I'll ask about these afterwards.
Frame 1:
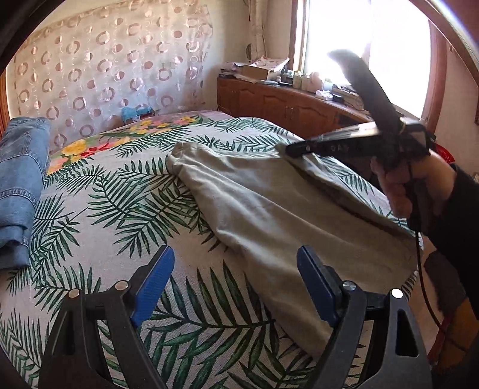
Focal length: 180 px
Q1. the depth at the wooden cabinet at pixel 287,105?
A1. roughly 132.8cm

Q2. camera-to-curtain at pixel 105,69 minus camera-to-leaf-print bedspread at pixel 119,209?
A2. roughly 90.3cm

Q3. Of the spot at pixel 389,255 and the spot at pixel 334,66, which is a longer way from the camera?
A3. the spot at pixel 334,66

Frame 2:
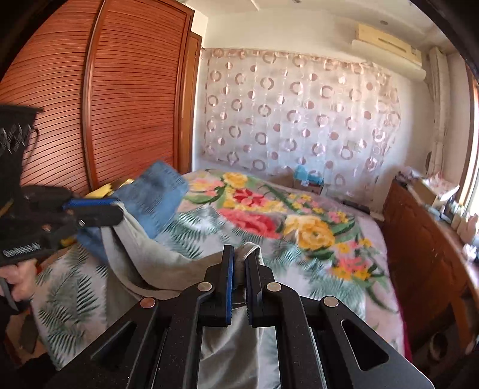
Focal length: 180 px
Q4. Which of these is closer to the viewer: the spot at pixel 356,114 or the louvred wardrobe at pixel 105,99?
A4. the louvred wardrobe at pixel 105,99

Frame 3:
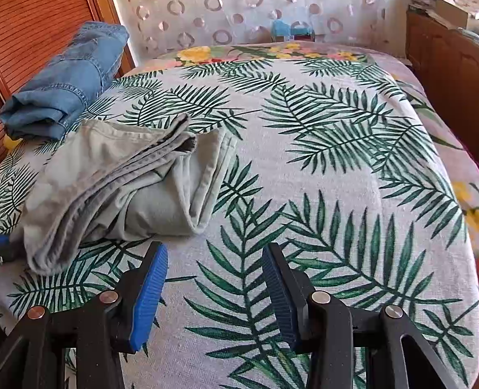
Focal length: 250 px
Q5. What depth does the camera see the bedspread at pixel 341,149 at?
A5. roughly 24.0cm

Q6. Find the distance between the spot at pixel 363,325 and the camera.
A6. roughly 7.1cm

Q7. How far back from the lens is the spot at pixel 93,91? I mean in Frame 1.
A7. roughly 114.9cm

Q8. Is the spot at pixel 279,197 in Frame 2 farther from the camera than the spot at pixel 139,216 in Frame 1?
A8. yes

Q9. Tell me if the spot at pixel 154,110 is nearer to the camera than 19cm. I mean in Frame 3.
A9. no

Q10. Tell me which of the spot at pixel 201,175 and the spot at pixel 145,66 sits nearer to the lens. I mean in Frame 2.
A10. the spot at pixel 145,66

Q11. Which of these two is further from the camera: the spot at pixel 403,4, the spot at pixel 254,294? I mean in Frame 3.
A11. the spot at pixel 403,4

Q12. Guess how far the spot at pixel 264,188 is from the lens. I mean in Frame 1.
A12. roughly 21.1cm

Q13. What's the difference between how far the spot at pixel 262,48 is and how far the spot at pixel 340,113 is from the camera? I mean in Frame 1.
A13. roughly 50.6cm

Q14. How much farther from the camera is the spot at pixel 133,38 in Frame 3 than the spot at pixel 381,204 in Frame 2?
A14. 29.6cm

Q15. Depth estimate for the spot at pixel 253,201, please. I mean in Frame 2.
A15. roughly 116.7cm

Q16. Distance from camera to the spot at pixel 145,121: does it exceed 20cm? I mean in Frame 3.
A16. yes

